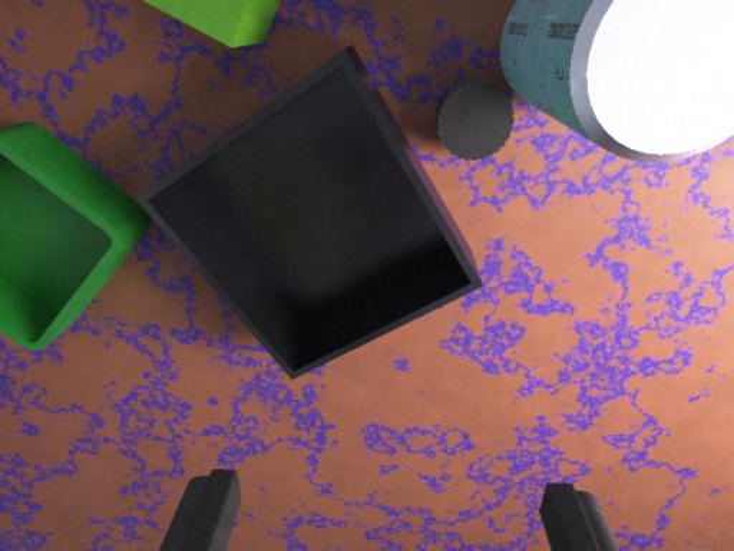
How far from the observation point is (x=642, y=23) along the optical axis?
141mm

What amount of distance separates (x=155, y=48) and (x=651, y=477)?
18.52 inches

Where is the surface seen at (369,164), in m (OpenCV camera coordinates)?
(0.001, -0.065, 0.284)

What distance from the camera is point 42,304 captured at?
343 millimetres

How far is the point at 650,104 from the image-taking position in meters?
0.15

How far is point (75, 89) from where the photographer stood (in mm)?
276

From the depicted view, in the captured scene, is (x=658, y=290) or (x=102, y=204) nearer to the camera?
(x=102, y=204)

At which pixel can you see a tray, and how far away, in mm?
(317, 220), 302 mm

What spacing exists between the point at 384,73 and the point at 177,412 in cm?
30.1

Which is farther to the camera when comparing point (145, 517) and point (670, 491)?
point (145, 517)

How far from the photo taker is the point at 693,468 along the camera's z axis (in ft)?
1.27

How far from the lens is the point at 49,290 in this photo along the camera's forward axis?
337mm

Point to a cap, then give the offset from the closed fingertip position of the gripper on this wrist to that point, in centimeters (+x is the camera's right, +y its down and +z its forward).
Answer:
(473, 119), offset (4.9, -14.3, 11.2)

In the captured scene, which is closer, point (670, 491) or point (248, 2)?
point (248, 2)

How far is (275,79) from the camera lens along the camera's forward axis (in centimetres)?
26.8

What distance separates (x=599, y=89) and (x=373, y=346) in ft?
0.78

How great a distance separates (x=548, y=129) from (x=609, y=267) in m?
0.10

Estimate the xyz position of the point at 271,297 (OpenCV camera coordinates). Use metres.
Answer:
(-0.064, 0.015, 0.323)

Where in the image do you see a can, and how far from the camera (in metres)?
[627, 71], 0.147 metres

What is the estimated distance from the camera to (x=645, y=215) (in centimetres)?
29.3
